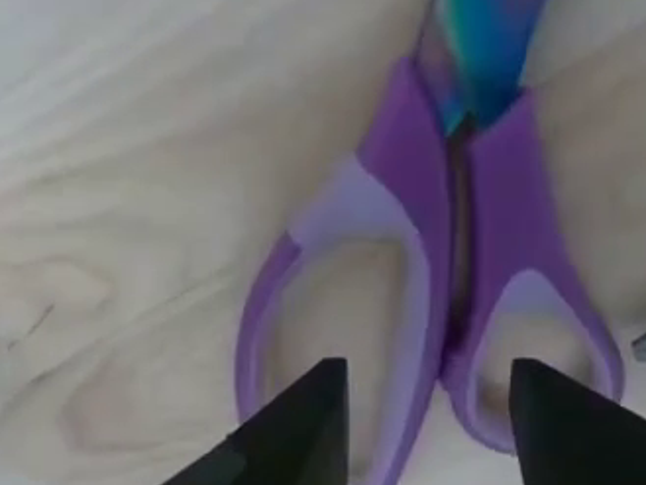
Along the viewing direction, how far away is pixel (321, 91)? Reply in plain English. About 4.2 inches.
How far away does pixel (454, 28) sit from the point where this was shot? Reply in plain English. Looks like 3.7 inches.
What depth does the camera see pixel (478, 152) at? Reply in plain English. The camera is 3.9 inches from pixel (478, 152).
